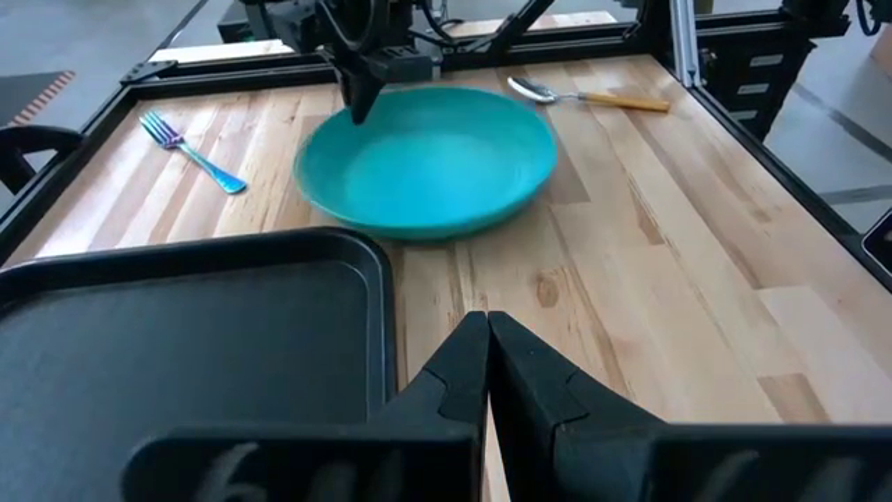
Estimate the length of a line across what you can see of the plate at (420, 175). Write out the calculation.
Actual span ~ 24.5 cm
Edge pixels: (296, 163), (555, 163)
Span in the image = 555 - 296 = 259 px
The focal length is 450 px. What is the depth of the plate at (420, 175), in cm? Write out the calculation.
Depth = focal length * actual span / span in the image = 450 * 24.5 / 259 = 42.6 cm
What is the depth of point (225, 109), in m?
0.60
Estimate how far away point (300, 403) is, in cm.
29.7
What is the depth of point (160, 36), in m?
3.17
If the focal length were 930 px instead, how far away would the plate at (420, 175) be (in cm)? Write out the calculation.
Depth = focal length * actual span / span in the image = 930 * 24.5 / 259 = 88.0 cm
